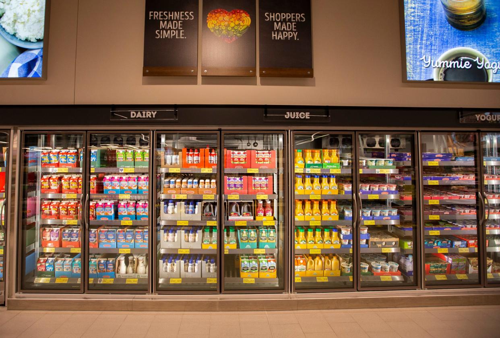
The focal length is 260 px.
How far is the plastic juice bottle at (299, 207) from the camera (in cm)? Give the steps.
Endpoints: (299, 200), (299, 216)
Actual size: about 20.5 cm
Size in pixels = 216 - 200 = 16 px
Depth = focal length * actual size / size in pixels = 260 * 20.5 / 16 = 333.1 cm
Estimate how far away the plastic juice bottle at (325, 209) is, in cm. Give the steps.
Endpoints: (324, 200), (325, 216)
Actual size: about 20.0 cm
Size in pixels = sqrt((325 - 324)^2 + (216 - 200)^2) = 16 px
Depth = focal length * actual size / size in pixels = 260 * 20.0 / 16 = 325.0 cm
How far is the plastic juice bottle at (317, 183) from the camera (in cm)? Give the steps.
Endpoints: (316, 175), (316, 190)
Actual size: about 18.9 cm
Size in pixels = 190 - 175 = 15 px
Depth = focal length * actual size / size in pixels = 260 * 18.9 / 15 = 327.6 cm
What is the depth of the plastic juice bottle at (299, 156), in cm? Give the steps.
Endpoints: (299, 149), (299, 164)
Actual size: about 18.4 cm
Size in pixels = 164 - 149 = 15 px
Depth = focal length * actual size / size in pixels = 260 * 18.4 / 15 = 318.9 cm
